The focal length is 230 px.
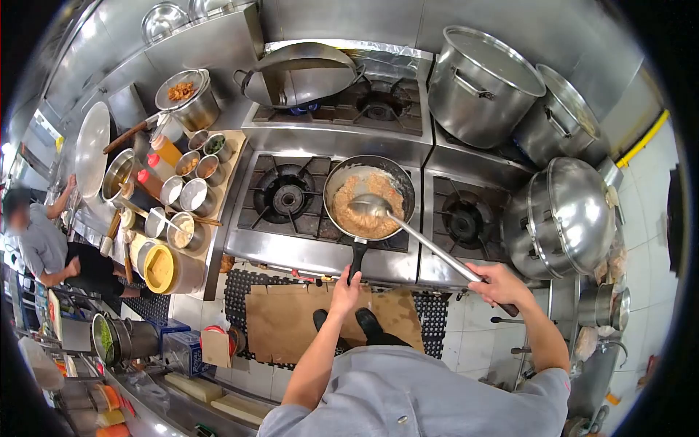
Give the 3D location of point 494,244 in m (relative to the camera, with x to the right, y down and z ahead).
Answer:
(0.599, 0.093, 0.726)

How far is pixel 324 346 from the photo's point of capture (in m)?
0.420

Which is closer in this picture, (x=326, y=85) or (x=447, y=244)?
(x=447, y=244)

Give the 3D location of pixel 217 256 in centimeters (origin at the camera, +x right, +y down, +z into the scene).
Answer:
(-42.4, 12.3, 68.4)

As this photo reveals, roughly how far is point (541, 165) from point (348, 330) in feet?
4.276

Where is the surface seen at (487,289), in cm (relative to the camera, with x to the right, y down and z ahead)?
(27.6, 13.1, 34.5)

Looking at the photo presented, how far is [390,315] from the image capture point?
128.1cm

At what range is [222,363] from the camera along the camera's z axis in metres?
0.953

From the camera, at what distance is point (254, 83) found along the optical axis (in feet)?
2.542

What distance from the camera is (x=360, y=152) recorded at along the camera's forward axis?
86.5 cm

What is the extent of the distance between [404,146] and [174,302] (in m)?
1.815

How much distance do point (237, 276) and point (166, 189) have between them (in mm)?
842

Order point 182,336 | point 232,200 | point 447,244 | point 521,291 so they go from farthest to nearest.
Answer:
point 182,336 > point 232,200 > point 447,244 > point 521,291

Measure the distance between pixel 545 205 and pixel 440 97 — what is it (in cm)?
49.2

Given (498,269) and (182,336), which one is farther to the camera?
(182,336)

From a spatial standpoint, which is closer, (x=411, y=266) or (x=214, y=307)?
(x=411, y=266)

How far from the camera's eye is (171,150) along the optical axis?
671mm

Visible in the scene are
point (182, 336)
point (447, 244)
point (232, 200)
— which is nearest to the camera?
point (447, 244)

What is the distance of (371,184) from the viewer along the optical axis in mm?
761

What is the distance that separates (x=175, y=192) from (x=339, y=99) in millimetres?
713

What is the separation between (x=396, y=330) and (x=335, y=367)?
920mm

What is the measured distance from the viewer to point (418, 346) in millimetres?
1202

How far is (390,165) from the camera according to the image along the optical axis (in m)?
0.720
